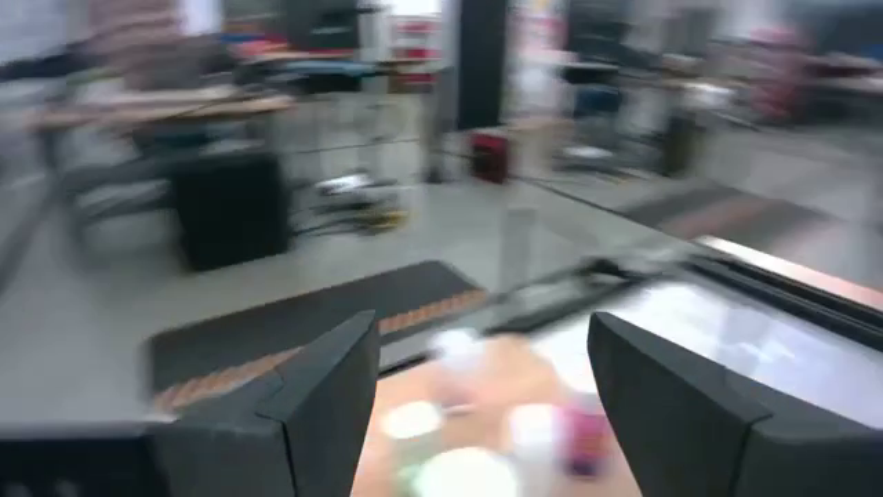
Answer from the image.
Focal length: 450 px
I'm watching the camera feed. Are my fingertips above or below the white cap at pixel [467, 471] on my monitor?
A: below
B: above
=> B
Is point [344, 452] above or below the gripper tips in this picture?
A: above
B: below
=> B
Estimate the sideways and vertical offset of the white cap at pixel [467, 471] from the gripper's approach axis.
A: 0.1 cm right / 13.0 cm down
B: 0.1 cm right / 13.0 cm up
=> A
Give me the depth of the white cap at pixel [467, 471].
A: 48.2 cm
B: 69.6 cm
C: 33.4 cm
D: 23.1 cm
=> D
